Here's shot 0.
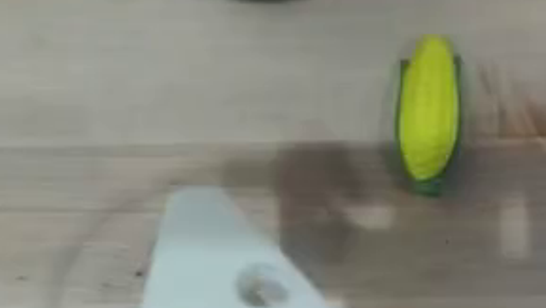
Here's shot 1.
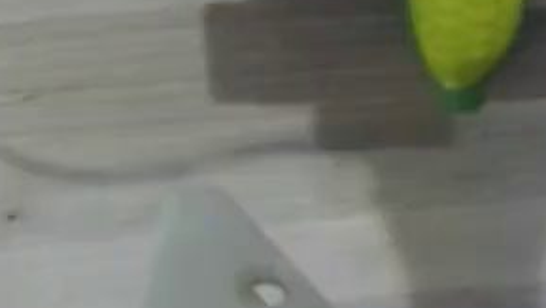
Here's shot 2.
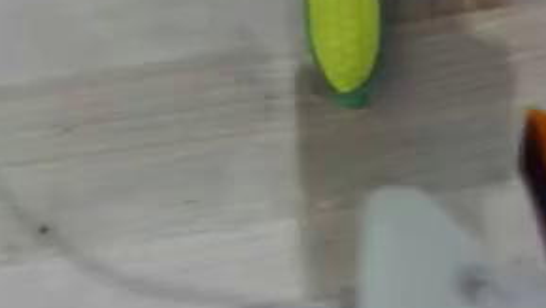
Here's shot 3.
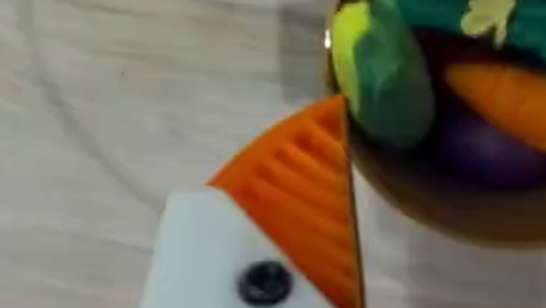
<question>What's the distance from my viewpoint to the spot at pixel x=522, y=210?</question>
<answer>10.1 inches</answer>
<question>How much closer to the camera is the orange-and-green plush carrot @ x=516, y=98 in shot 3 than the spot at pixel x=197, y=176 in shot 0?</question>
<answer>7.3 inches</answer>
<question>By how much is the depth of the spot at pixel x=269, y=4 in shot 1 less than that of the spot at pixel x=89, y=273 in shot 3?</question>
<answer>6.5 inches</answer>
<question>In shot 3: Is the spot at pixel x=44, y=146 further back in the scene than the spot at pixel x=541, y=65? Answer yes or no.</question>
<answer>Yes</answer>
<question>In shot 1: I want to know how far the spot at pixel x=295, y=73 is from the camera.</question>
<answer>8.9 inches</answer>
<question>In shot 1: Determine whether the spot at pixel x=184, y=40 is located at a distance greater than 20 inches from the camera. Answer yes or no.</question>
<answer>No</answer>
